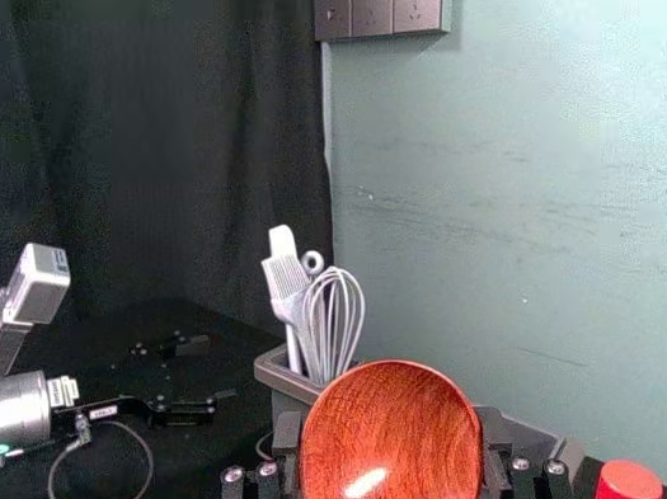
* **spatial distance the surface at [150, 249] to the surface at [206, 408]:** 51cm
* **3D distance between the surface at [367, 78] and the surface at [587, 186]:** 43cm
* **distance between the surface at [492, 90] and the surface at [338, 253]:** 46cm
